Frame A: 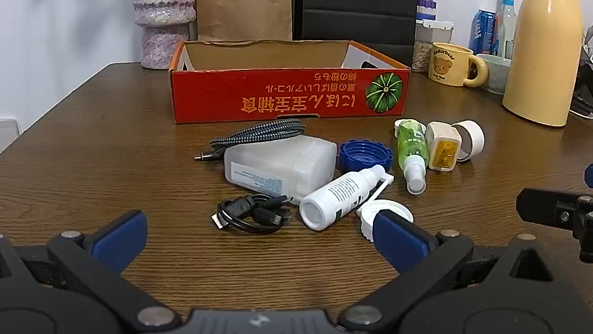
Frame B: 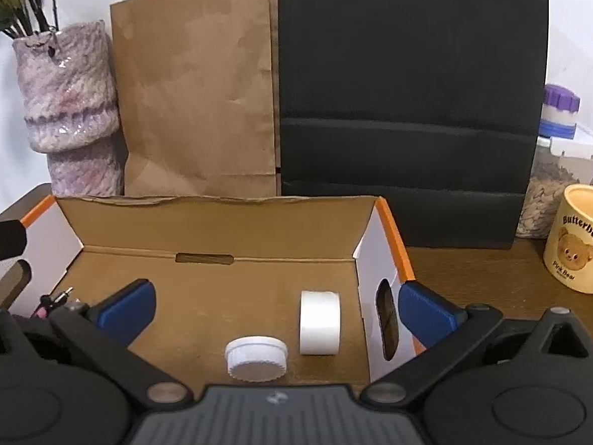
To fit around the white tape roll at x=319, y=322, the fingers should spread 3 centimeters.
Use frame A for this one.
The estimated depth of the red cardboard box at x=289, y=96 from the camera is 46 centimeters.
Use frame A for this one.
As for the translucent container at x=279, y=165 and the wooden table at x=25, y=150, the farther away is the wooden table.
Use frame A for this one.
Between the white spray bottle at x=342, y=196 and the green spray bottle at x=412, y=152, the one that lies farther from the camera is the green spray bottle.
